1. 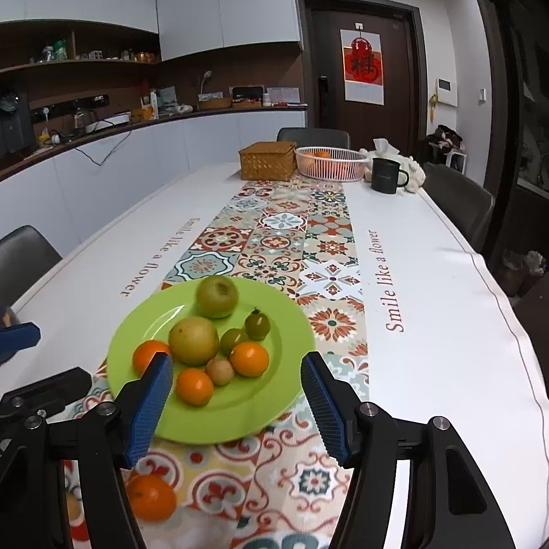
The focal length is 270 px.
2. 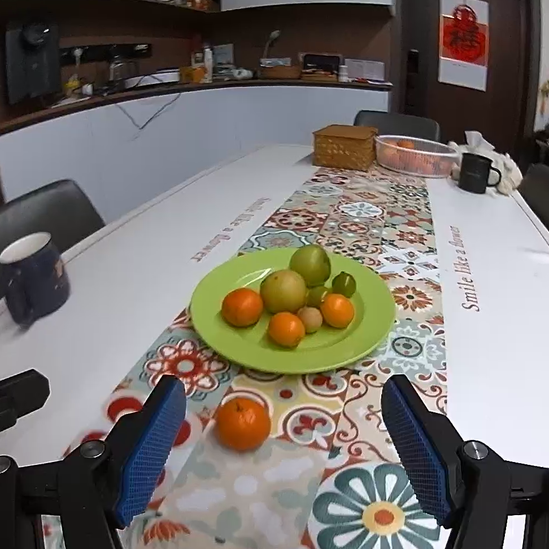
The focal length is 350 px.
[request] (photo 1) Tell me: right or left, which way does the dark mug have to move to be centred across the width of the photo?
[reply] left
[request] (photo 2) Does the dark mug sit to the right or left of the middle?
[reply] left
